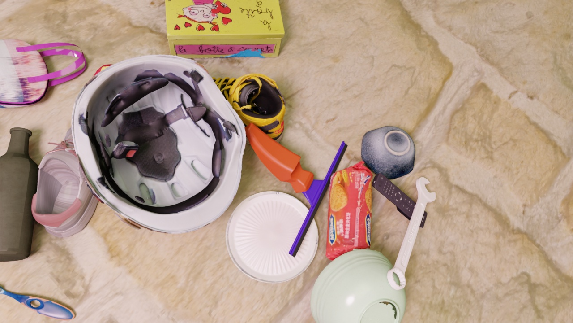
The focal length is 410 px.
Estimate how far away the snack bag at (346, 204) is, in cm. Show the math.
Edge pixels: (351, 166), (348, 251)
Actual size ≈ 14.6 cm
Size in the image = sqrt((351 - 348)^2 + (251 - 166)^2) = 85 px
Depth = focal length * actual size / size in the image = 410 * 14.6 / 85 = 70.4 cm
